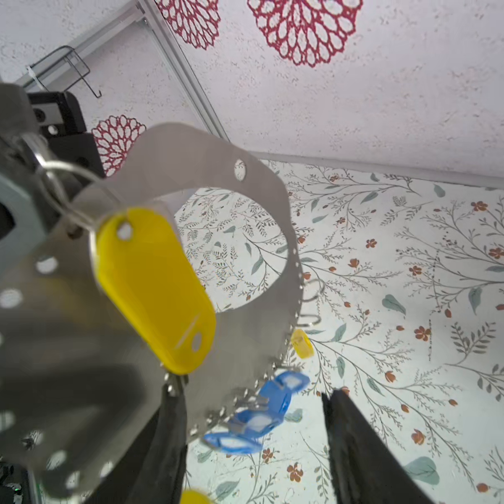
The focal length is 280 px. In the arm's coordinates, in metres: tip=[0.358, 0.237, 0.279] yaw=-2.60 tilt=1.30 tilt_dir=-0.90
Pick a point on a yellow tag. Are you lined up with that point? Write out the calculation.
Yellow tag: pixel (301, 345)
Going straight down, the gripper lands at: (377, 499)
Offset right in the picture ≈ -0.052 m
Offset up in the picture ≈ 0.152 m
Picture right, in the arm's axes = (cos(yaw), sin(yaw)) = (cos(-2.60), sin(-2.60)) = (-0.857, -0.516)
Picture up, in the arm's axes = (-sin(yaw), cos(yaw)) = (0.516, -0.857)
Move = offset right × picture right + offset up × picture up = -0.052 × (-0.857, -0.516) + 0.152 × (0.516, -0.857) = (0.123, -0.103) m
Goal = tip + move = (0.358, 0.237) + (0.123, -0.103) = (0.481, 0.134) m
Length of the move = √(0.123² + (-0.103)²) = 0.160 m
Lined up (within 0.02 m)? 0.160 ≥ 0.02, so no
